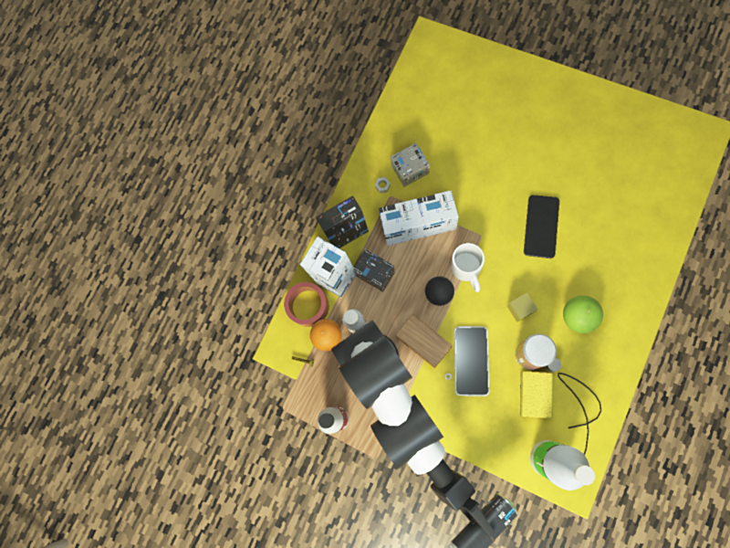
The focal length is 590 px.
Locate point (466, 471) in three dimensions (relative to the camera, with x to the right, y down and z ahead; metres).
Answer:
(0.330, 0.640, 1.900)

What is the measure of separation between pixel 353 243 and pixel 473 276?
0.298 metres

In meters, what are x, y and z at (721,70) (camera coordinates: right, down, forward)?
(1.278, -0.728, 2.103)

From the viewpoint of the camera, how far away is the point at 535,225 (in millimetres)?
1356

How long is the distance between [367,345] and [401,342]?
0.249 metres

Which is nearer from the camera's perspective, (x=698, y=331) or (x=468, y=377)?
(x=468, y=377)

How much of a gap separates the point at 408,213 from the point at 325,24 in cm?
134.0

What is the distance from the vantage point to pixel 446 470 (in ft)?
3.495

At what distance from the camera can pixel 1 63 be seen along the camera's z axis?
2420 mm

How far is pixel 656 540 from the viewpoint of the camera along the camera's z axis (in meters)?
1.803

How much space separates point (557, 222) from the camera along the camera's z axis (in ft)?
4.441

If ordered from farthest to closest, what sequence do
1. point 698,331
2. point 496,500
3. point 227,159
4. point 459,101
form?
point 227,159 → point 698,331 → point 459,101 → point 496,500

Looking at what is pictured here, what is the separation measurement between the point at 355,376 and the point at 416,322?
309 mm

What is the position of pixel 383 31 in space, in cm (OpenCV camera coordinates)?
(7.3, -93.9, 227.4)

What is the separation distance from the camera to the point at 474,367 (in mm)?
1301

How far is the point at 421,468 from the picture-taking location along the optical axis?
3.430 ft

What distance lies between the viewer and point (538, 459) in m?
1.159

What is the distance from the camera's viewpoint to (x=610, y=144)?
54.64 inches

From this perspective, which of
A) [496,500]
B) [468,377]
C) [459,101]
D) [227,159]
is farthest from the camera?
[227,159]

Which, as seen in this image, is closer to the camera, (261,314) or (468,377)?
(468,377)

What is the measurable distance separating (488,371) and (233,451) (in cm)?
107.0

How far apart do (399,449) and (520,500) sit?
103.5 cm
